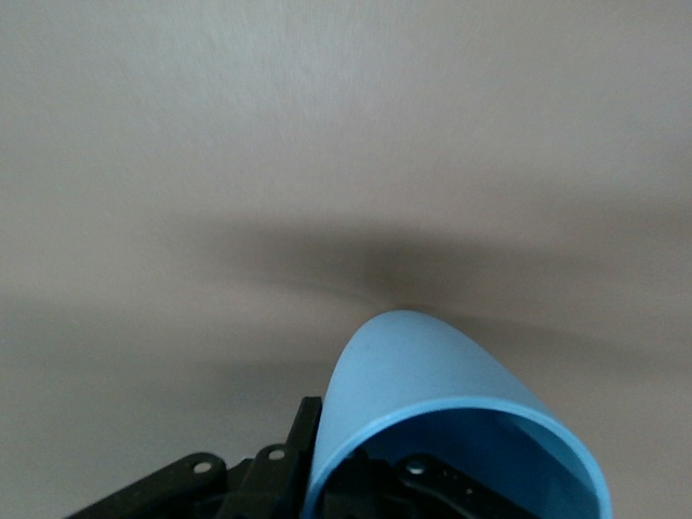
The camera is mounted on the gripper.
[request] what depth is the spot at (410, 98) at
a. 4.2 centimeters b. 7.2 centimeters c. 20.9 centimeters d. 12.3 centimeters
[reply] c.
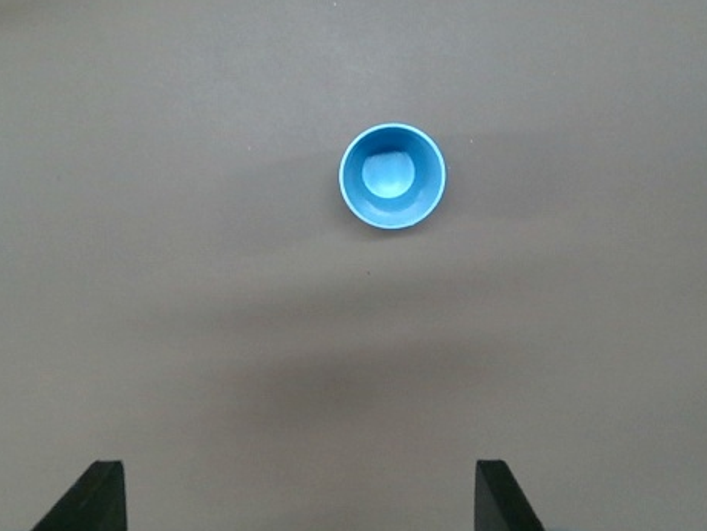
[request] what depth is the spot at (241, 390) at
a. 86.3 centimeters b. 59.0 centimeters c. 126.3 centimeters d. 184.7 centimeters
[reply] b.
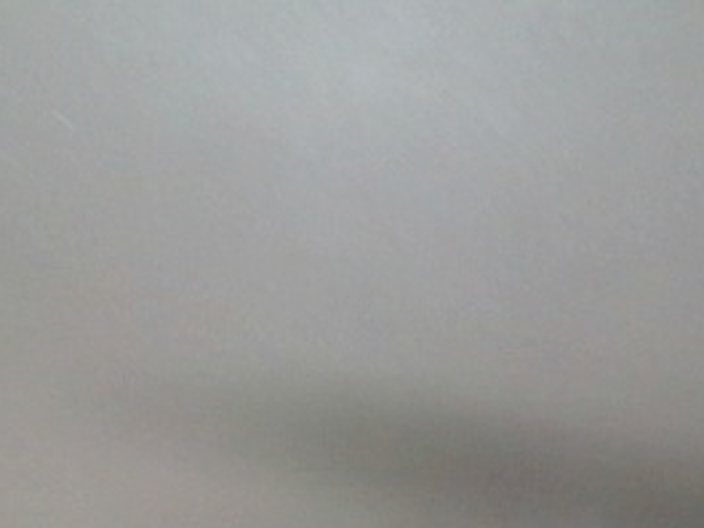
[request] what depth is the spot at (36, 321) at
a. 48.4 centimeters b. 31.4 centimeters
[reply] a.
